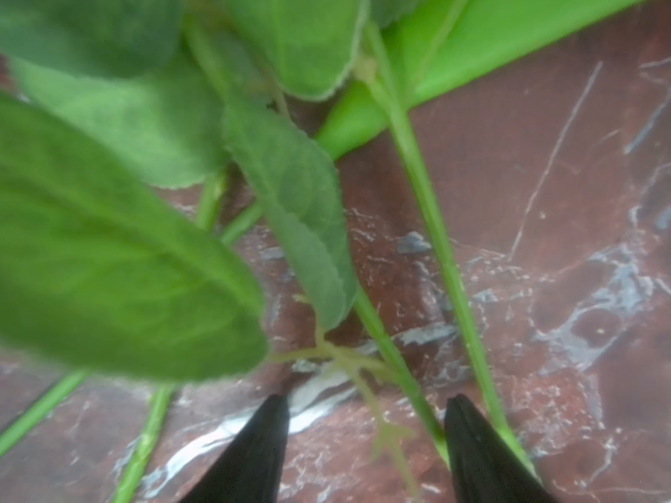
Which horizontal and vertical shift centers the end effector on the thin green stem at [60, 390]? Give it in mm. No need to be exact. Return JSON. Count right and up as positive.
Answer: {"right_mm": -98, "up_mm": 9}
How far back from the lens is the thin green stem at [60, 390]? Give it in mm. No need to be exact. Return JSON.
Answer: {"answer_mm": 90}
